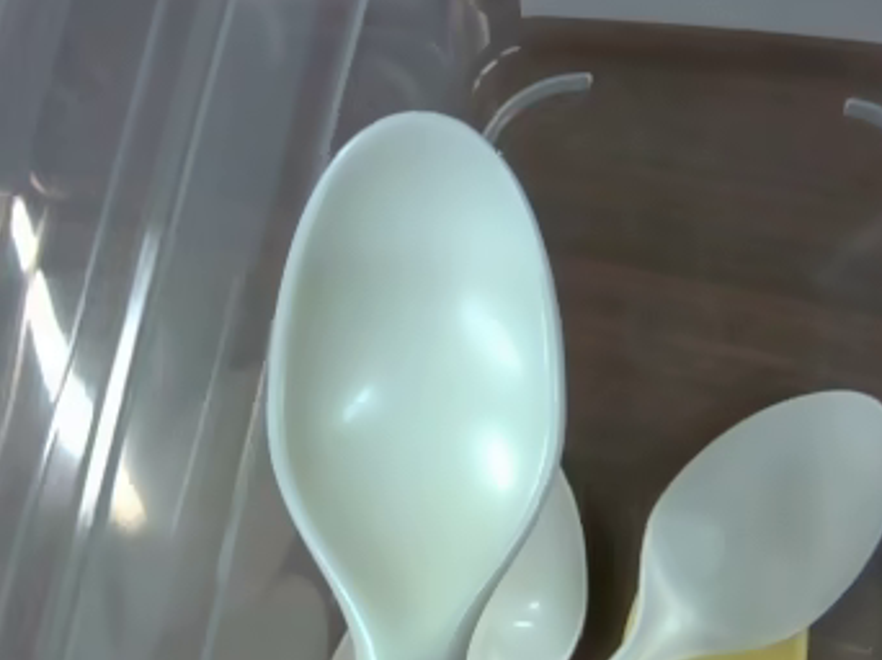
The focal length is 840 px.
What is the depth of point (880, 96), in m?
0.18
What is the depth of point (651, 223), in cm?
19.0
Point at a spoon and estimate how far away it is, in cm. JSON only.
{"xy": [772, 506], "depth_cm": 16.3}
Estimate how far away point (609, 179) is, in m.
0.19
